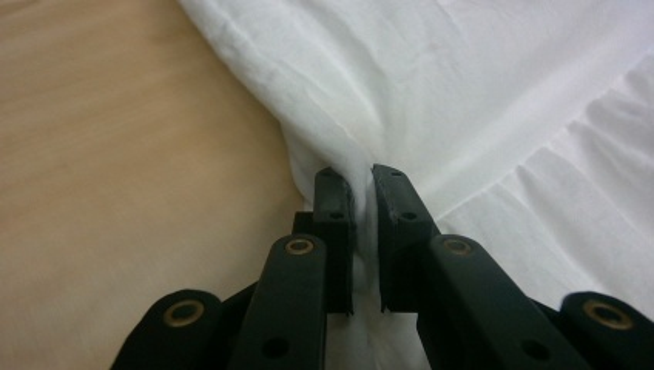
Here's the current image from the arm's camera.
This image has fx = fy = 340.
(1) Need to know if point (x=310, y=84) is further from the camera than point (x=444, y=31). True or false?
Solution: false
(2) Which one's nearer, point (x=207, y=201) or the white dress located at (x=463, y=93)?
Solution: point (x=207, y=201)
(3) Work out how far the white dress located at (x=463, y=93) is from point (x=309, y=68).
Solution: 6.9 cm
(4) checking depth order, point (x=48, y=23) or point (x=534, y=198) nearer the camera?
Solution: point (x=534, y=198)
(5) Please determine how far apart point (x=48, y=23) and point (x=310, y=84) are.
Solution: 13.1 cm
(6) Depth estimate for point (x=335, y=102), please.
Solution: 13.3 cm
